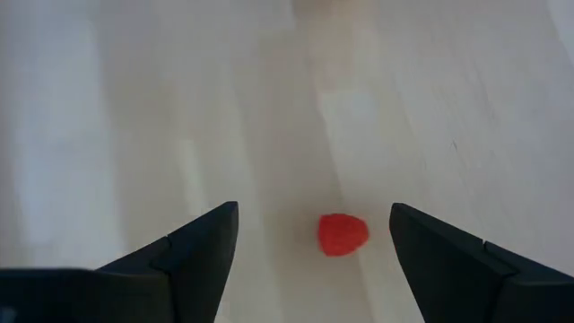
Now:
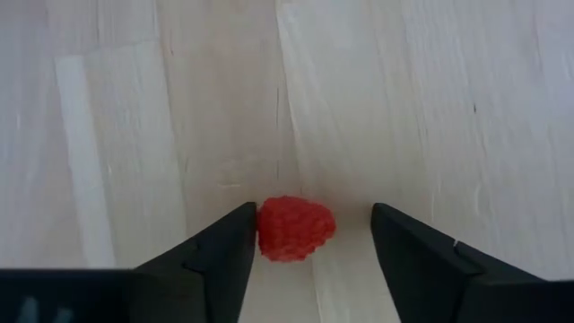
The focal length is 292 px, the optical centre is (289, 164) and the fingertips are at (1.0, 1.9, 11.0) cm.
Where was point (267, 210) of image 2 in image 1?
[325, 221]
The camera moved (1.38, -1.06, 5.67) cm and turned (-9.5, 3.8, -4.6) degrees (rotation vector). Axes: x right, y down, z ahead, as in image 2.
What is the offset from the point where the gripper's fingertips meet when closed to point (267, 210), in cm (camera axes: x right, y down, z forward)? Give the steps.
In image 1: (325, 221)
Lens distortion: small
With the camera's turn undone = (325, 221) rotated by (9.5, -3.8, 4.6) degrees = (302, 174)
Parallax in y = 174 − 210 = -36 px
Pixels from centre = 174 − 164 = 10 px
Depth = (focal length × move down − pixels from centre × move ahead) / parallax = (292 × (-1.06) − 10 × 5.67) / (-36) = (-309.52 − 56.7) / (-36) = -366.22 / (-36) = 10.2 cm
Right of the camera = (x − centre x) × depth / focal length = (267 − 289) × 10.2 / 292 = -0.8 cm
Down from the camera = (y − centre y) × depth / focal length = (210 − 164) × 10.2 / 292 = 1.6 cm
From the fingertips = (right, down, depth) − fingertips = (-0.8, 1.6, 10.2) − (1.0, 1.9, 11.0) = (-1.8, -0.3, -0.8) cm
Is that point where the fingertips would close? yes
